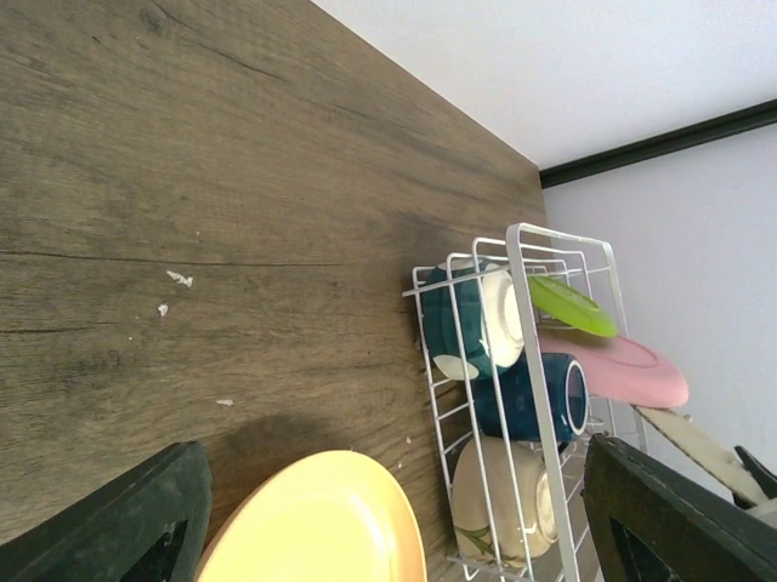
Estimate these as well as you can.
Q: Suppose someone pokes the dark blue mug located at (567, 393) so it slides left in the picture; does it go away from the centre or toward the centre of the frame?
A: toward the centre
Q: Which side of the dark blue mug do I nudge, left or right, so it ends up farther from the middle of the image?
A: left
